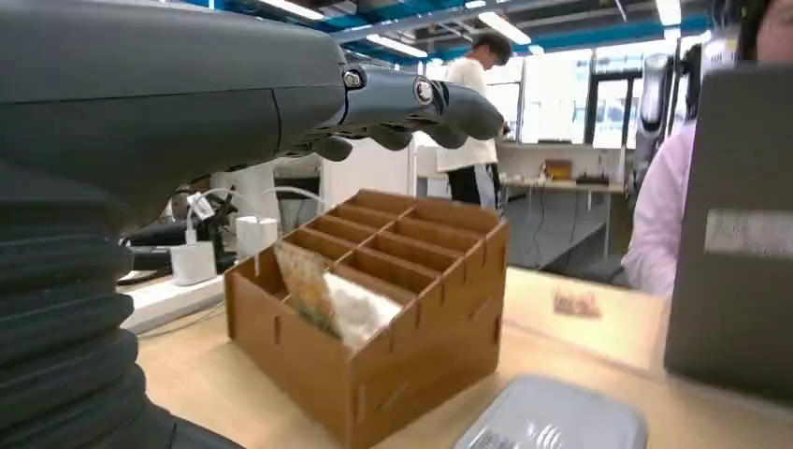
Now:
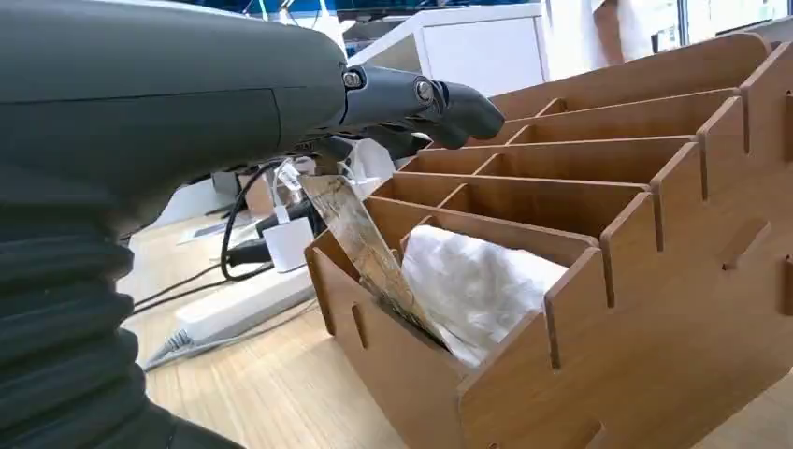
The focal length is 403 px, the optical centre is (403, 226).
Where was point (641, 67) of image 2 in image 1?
[452, 207]
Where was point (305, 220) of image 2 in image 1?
[209, 244]
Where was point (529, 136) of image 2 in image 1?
[394, 228]
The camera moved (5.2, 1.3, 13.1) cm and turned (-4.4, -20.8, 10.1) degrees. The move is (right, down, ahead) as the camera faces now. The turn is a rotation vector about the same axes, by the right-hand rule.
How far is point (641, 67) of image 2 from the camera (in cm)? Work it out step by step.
In image 1: (452, 207)
Lens distortion: small
Corrected for the turn = (452, 207) rotated by (4.4, 20.8, -10.1) degrees = (607, 148)
Shift in y = 148 - 67 = 81 px
Pixels from centre = 148 - 226 = -78 px
Depth = (focal length * move down - pixels from centre * move ahead) / shift = (403 * 1.3 - (-78) * 13.1) / 81 = (523.9 - (-1021.8)) / 81 = 1545.7 / 81 = 19.1 cm
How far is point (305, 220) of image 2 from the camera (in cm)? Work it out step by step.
In image 1: (209, 244)
Lens distortion: small
Corrected for the turn = (209, 244) rotated by (4.4, 20.8, -10.1) degrees = (371, 231)
Shift in x = 371 - 305 = 66 px
Pixels from centre = 371 - 403 = -32 px
Depth = (focal length * move right - pixels from centre * move ahead) / shift = (403 * 5.2 - (-32) * 13.1) / 66 = (2095.6 - (-419.2)) / 66 = 2514.8 / 66 = 38.1 cm
